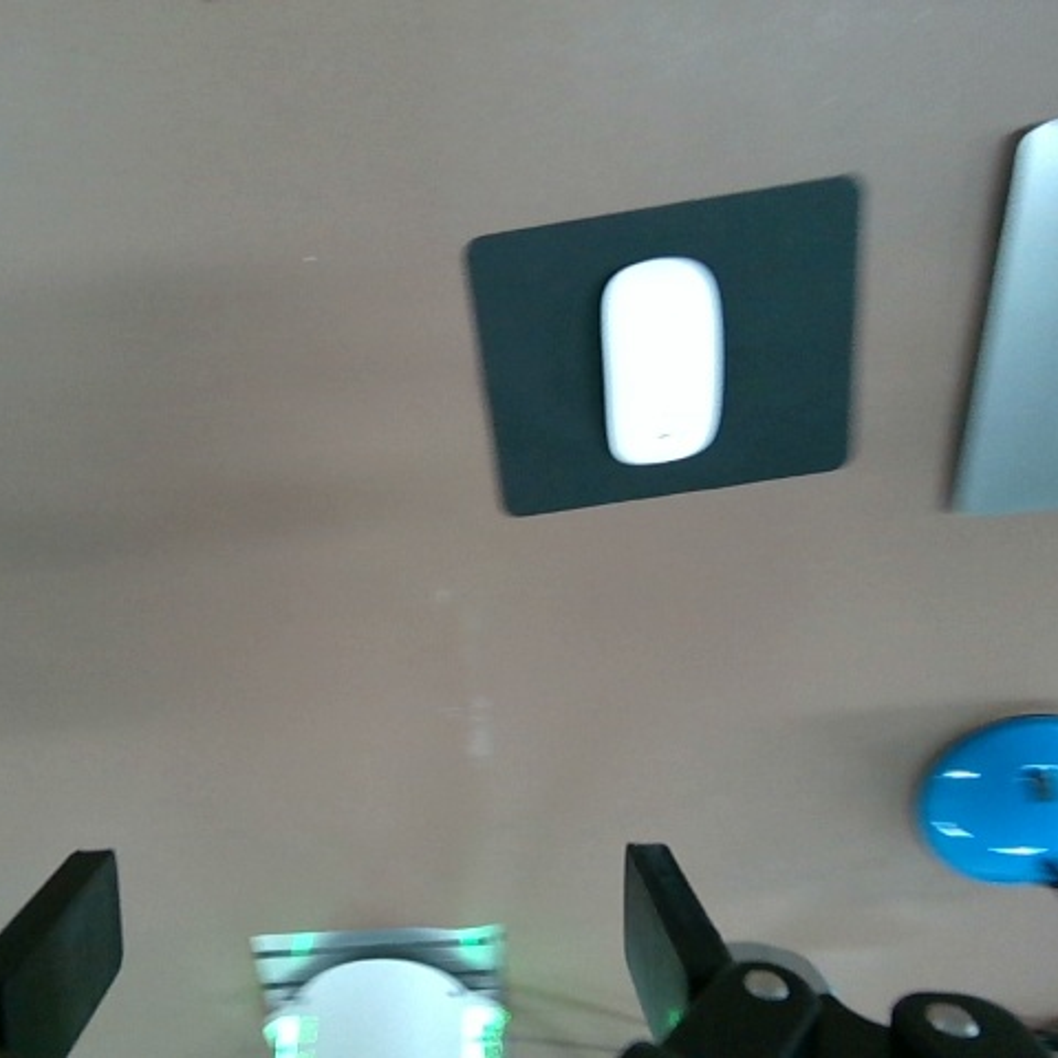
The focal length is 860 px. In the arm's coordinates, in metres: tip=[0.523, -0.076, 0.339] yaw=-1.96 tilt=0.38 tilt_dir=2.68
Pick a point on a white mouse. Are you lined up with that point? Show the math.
White mouse: pixel (660, 307)
Going straight down, the gripper lands at: (425, 372)
Error right in the image ~ 0.124 m
Error up in the image ~ 0.035 m
Image right, in the arm's axes = (cos(yaw), sin(yaw)) = (cos(-1.96), sin(-1.96)) = (-0.379, -0.925)
Image up, in the arm's axes = (-sin(yaw), cos(yaw)) = (0.925, -0.379)
Move = error right * image right + error up * image up = 0.124 * (-0.379, -0.925) + 0.035 * (0.925, -0.379) = (-0.015, -0.128) m
New position = tip + move = (0.523, -0.076) + (-0.015, -0.128) = (0.508, -0.204) m
Length of the move = sqrt((-0.015)**2 + (-0.128)**2) = 0.129 m
Lined up (within 0.02 m)? 0.129 >= 0.02, so no
